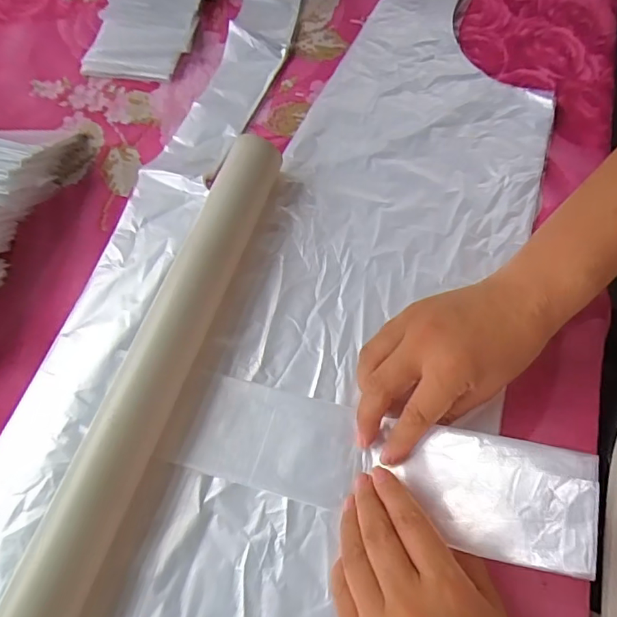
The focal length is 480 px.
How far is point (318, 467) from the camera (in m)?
0.267
